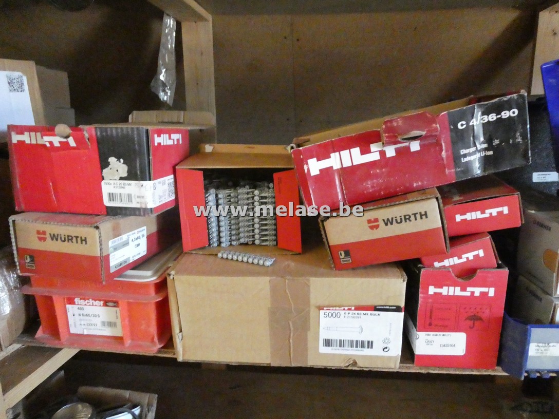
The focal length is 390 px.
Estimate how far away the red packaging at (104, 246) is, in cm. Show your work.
Opposite edges: (11, 242), (179, 238)
True size ≈ 24.3 cm
Size in the image = √((179 - 11)² + (242 - 238)²) = 168 px
Depth = focal length · true size / size in the image = 390 · 24.3 / 168 = 56.4 cm
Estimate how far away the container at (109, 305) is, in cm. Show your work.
Opposite edges: (22, 287), (182, 250)
True size ≈ 25.1 cm
Size in the image = √((182 - 22)² + (287 - 250)²) = 164 px
Depth = focal length · true size / size in the image = 390 · 25.1 / 164 = 59.7 cm
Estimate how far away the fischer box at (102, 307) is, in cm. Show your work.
Opposite edges: (22, 288), (182, 251)
True size ≈ 25.2 cm
Size in the image = √((182 - 22)² + (288 - 251)²) = 164 px
Depth = focal length · true size / size in the image = 390 · 25.2 / 164 = 59.9 cm
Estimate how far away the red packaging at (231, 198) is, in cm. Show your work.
Opposite edges: (176, 196), (300, 196)
True size ≈ 18.7 cm
Size in the image = 300 - 176 = 124 px
Depth = focal length · true size / size in the image = 390 · 18.7 / 124 = 58.8 cm
